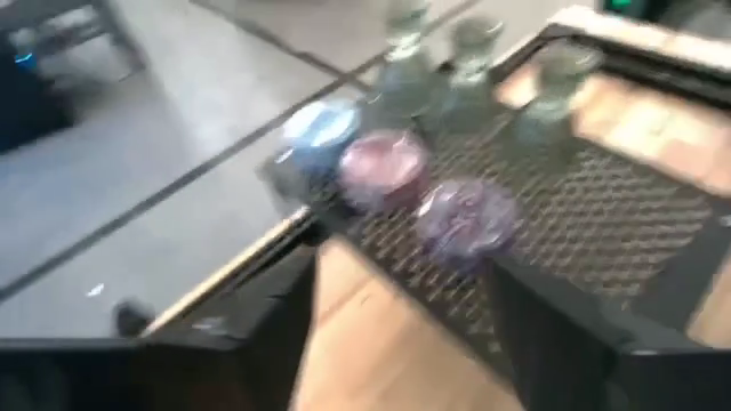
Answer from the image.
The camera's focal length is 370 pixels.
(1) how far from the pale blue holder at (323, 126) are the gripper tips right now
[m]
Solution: 0.225 m
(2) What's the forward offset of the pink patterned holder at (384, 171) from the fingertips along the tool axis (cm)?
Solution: 16.6 cm
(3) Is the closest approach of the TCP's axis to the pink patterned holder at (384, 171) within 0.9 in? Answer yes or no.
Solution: yes
